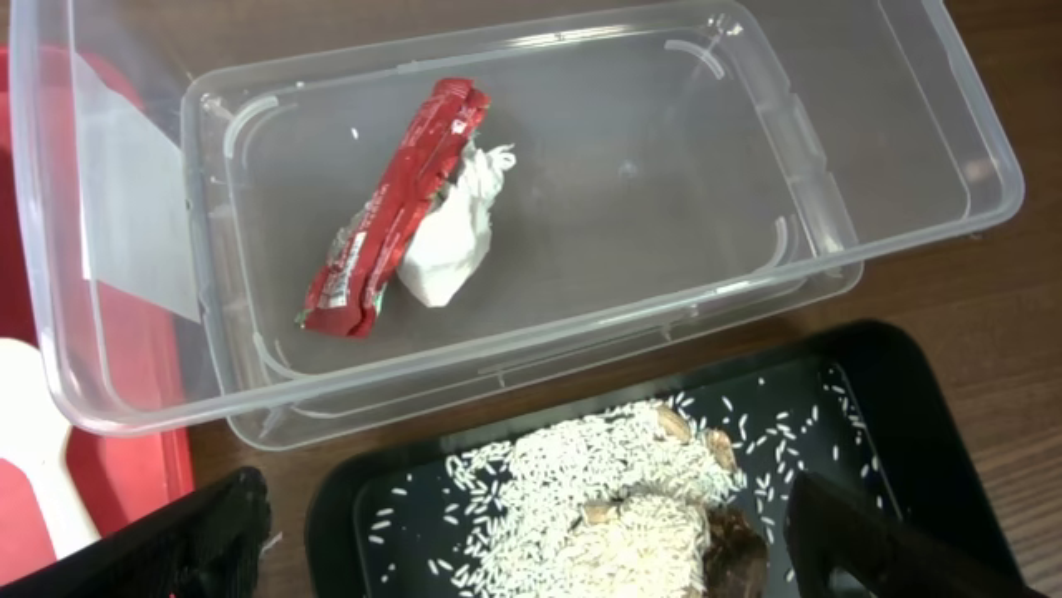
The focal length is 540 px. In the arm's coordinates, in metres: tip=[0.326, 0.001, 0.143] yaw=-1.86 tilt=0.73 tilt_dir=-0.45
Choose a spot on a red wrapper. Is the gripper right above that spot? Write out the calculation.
Red wrapper: pixel (389, 210)
Going straight down, the gripper lands at: (476, 473)
Offset right in the image ≈ -0.042 m
Offset up in the image ≈ 0.103 m
Image right, in the arm's axes = (cos(yaw), sin(yaw)) = (cos(-1.86), sin(-1.86)) = (-0.285, -0.958)
Image up, in the arm's axes = (-sin(yaw), cos(yaw)) = (0.958, -0.285)
Move = offset right * image right + offset up * image up = -0.042 * (-0.285, -0.958) + 0.103 * (0.958, -0.285) = (0.111, 0.011) m
Goal = tip + move = (0.326, 0.001) + (0.111, 0.011) = (0.437, 0.012) m
Length of the move = sqrt(0.111^2 + 0.011^2) = 0.112 m
Lined up (within 0.02 m)? 0.112 >= 0.02, so no
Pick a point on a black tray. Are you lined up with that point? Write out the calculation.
Black tray: pixel (865, 399)
Going straight down, the gripper lands at: (476, 473)
Offset right in the image ≈ 0.188 m
Offset up in the image ≈ 0.036 m
Image right, in the arm's axes = (cos(yaw), sin(yaw)) = (cos(-1.86), sin(-1.86)) = (-0.285, -0.958)
Image up, in the arm's axes = (-sin(yaw), cos(yaw)) = (0.958, -0.285)
Move = offset right * image right + offset up * image up = 0.188 * (-0.285, -0.958) + 0.036 * (0.958, -0.285) = (-0.019, -0.190) m
Goal = tip + move = (0.326, 0.001) + (-0.019, -0.190) = (0.307, -0.189) m
Length of the move = sqrt((-0.019)^2 + (-0.190)^2) = 0.191 m
Lined up (within 0.02 m)? 0.191 >= 0.02, so no
